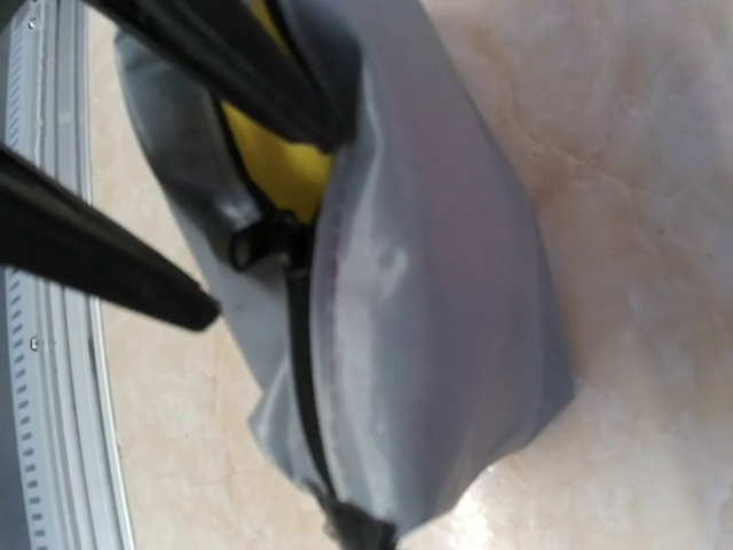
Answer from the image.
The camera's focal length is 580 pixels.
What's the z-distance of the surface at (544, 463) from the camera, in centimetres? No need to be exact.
17
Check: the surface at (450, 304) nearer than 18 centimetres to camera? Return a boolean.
True
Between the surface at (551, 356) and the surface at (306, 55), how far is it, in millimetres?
115
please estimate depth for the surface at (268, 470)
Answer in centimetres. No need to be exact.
24
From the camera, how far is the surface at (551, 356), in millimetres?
167
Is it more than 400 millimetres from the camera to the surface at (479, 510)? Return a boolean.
False
